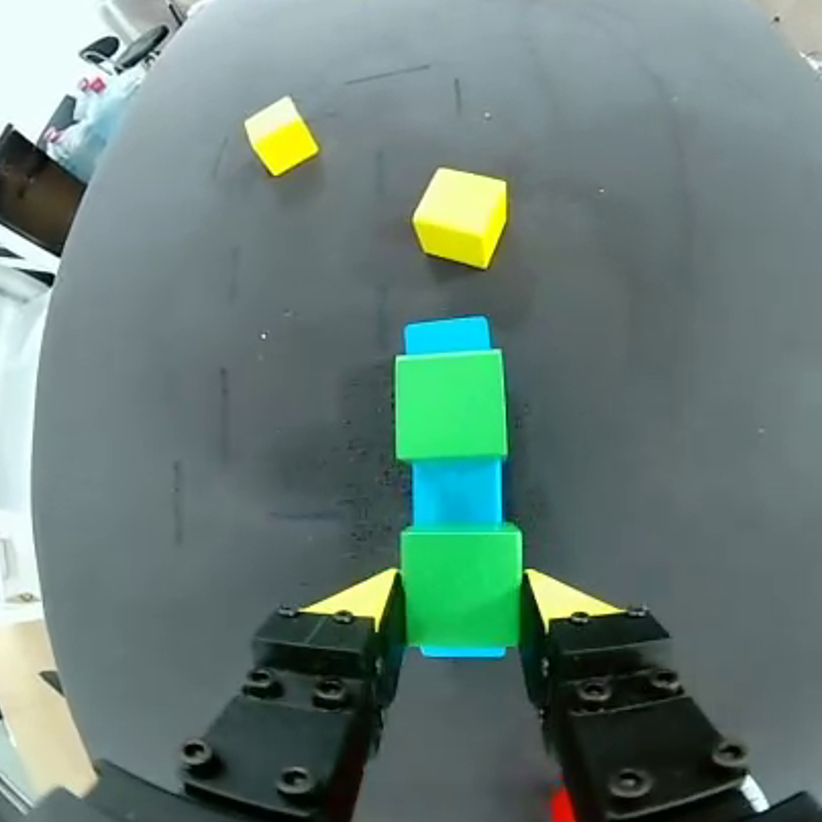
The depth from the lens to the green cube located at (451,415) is 11.8 centimetres.
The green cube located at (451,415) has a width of 3.0 centimetres.
